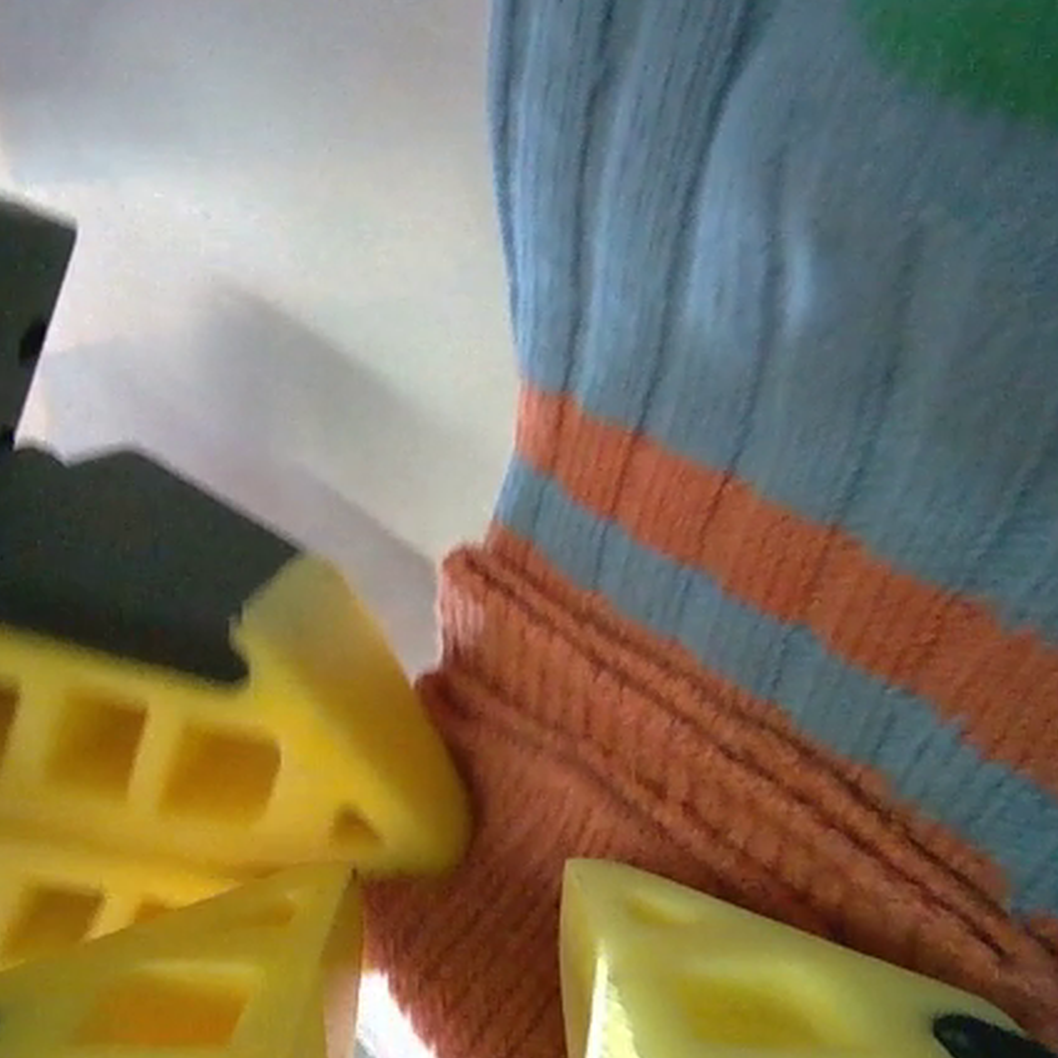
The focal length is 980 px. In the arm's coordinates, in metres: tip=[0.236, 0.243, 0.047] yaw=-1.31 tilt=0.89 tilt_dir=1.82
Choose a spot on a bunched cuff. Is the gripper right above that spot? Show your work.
Bunched cuff: at (616, 787)
Where the gripper would land: (572, 842)
Gap right in the picture ≈ 0.002 m
Gap up in the picture ≈ 0.006 m
Picture right, in the arm's axes = (cos(yaw), sin(yaw)) = (cos(-1.31), sin(-1.31)) = (0.258, -0.966)
Picture up, in the arm's axes = (-sin(yaw), cos(yaw)) = (0.966, 0.258)
Move = gap right * picture right + gap up * picture up = 0.002 * (0.258, -0.966) + 0.006 * (0.966, 0.258) = (0.006, 0.000) m
New position = tip + move = (0.236, 0.243) + (0.006, 0.000) = (0.242, 0.243) m
Length of the move = sqrt(0.006^2 + 0.000^2) = 0.006 m
Lined up (within 0.02 m)? 0.006 < 0.02, so yes
